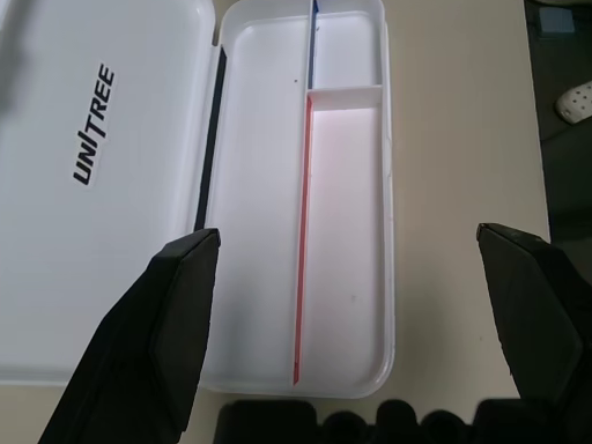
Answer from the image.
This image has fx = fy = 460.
> At what distance from the camera does the spot at (x=428, y=304) appear?
18.9 cm
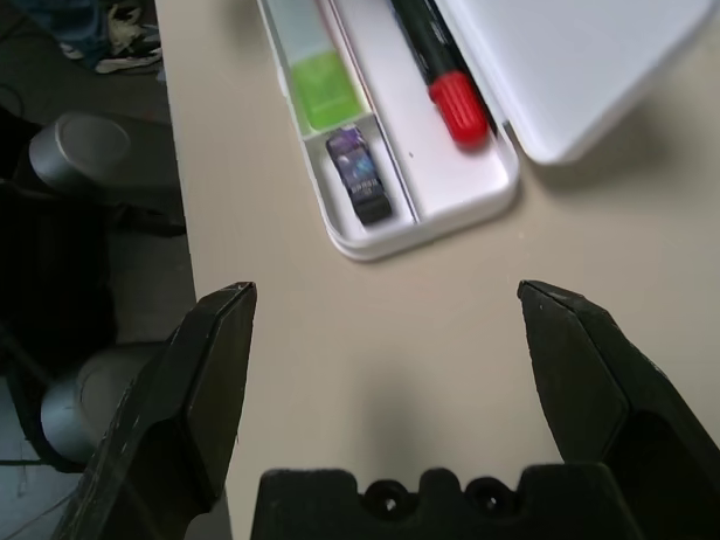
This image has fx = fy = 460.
> At what distance from the camera does the spot at (x=131, y=131) appear?
43.1 cm
